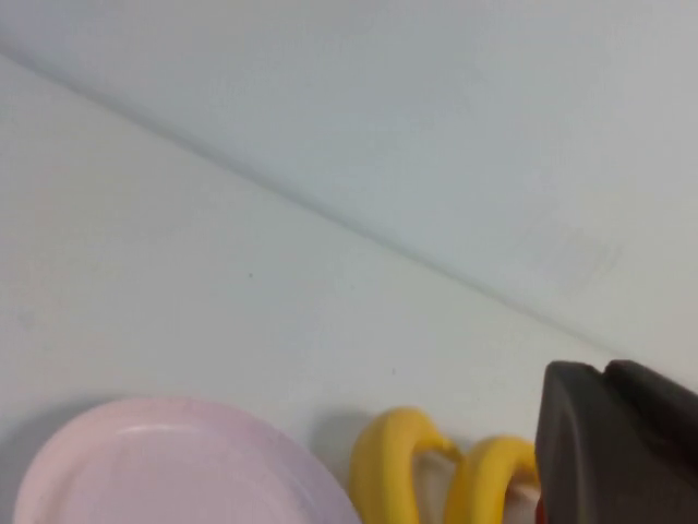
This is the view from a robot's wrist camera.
camera-to-surface at (426, 478) minus camera-to-curved banana tops seen at (393, 464)?
1: 3.5 centimetres
2: 7.3 centimetres
3: 1.7 centimetres
Answer: 2: 7.3 centimetres
For my depth test, please say which of the pink plate seen at (164, 464) and the surface at (349, 419) is the farther object.
1: the pink plate seen at (164, 464)
2: the surface at (349, 419)
Answer: 2: the surface at (349, 419)
Less than 30 centimetres between the lens and the surface at (331, 400)?
1: No
2: Yes
Answer: 1: No
What's the depth to the surface at (57, 394)?
1: 37.2 centimetres
2: 78.4 centimetres
3: 17.7 centimetres
Answer: 1: 37.2 centimetres
Quick sanity check: the surface at (191, 264) more than 20 centimetres out from the camera?
1: Yes
2: No
Answer: 1: Yes
distance from camera to the surface at (401, 261)?
1: 79.9 centimetres
2: 159.0 centimetres
Answer: 1: 79.9 centimetres
From this vantage point, how far off is the surface at (237, 438)?
1: 39.4 centimetres
2: 70.9 centimetres
Answer: 1: 39.4 centimetres
